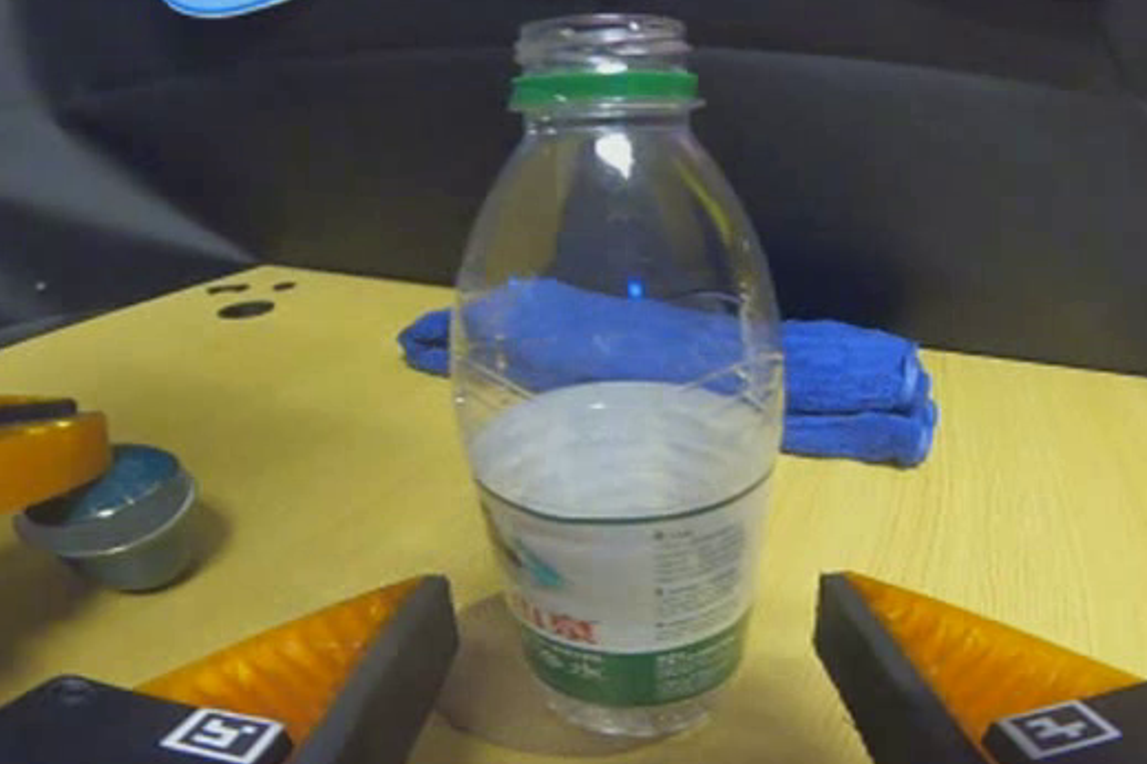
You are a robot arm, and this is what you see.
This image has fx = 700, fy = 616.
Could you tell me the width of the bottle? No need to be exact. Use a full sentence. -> Measured across, the bottle comes to 6 cm.
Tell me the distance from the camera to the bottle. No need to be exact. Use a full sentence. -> The bottle sits 12 cm from the camera.
